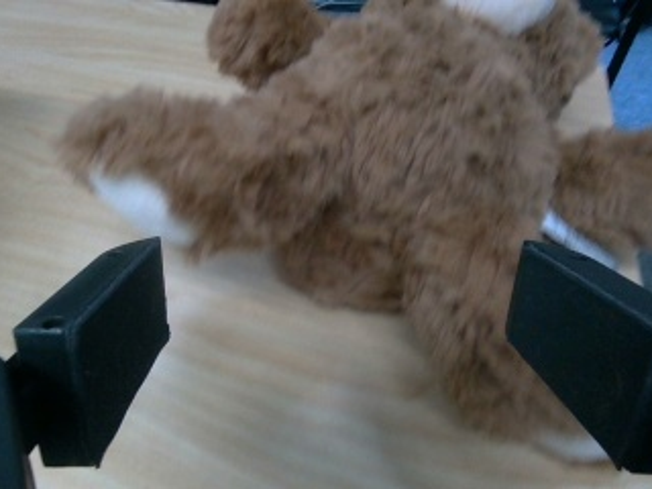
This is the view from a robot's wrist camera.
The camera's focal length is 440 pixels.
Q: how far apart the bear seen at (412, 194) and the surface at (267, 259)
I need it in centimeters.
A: ~9.5 centimeters
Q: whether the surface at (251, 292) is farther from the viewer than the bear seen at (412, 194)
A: Yes
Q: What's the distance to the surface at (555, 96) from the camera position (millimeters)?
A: ~281 millimeters
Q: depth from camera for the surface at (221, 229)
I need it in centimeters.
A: ~16.1 centimeters
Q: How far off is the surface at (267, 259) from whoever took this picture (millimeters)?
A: ~244 millimeters
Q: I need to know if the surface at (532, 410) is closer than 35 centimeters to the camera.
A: Yes
